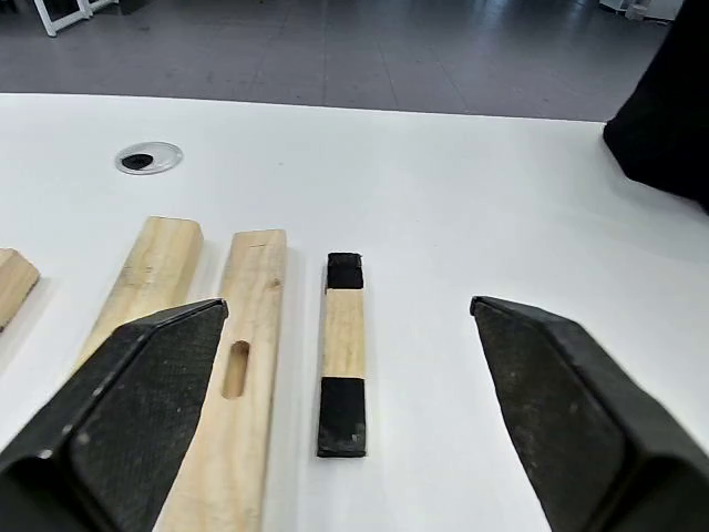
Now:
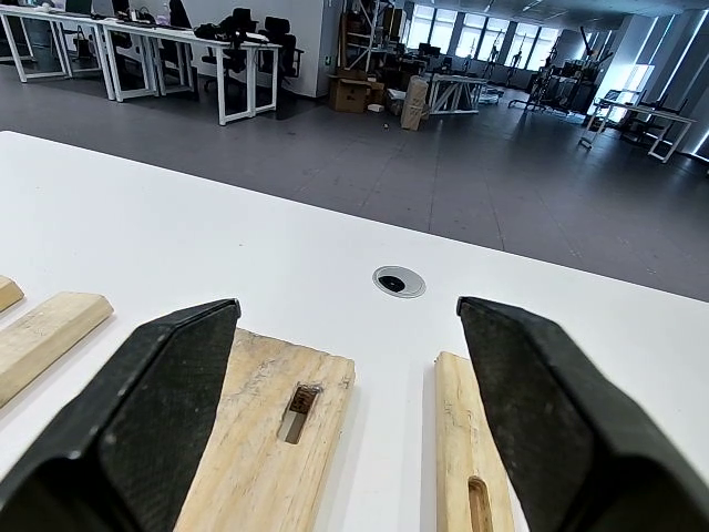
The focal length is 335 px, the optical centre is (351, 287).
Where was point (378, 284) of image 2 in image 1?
[119, 164]
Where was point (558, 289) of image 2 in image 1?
[342, 132]
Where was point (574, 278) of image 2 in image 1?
[365, 118]
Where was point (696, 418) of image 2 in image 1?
[435, 223]
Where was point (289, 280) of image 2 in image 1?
[1, 183]
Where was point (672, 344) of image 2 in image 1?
[443, 161]
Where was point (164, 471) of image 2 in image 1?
on the gripper
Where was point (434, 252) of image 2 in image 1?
[208, 117]
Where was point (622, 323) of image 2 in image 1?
[397, 152]
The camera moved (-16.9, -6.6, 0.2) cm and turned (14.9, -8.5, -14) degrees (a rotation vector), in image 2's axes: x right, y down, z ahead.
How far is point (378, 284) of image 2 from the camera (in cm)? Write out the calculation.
Same point in image 1: (119, 164)
Lens distortion: small
With the camera's turn undone = (119, 164) rotated by (-14.9, 8.5, 14) degrees = (220, 222)
Parallax in x = 220 − 378 = -158 px
Pixels from centre = 220 − 351 = -131 px
Depth = (focal length × move right − pixels from centre × move ahead) / parallax = (335 × (-16.9) − (-131) × 0.2) / (-158) = (-5661.5 − (-26.2)) / (-158) = -5635.3 / (-158) = 35.7 cm
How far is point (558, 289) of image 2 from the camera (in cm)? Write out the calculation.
Same point in image 1: (342, 132)
Lens distortion: small
With the camera's turn undone = (342, 132) rotated by (-14.9, 8.5, 14) degrees = (416, 234)
Parallax in x = 416 − 558 = -142 px
Pixels from centre = 416 − 351 = 65 px
Depth = (focal length × move right − pixels from centre × move ahead) / parallax = (335 × (-16.9) − 65 × 0.2) / (-142) = (-5661.5 − 13) / (-142) = -5674.5 / (-142) = 40.0 cm
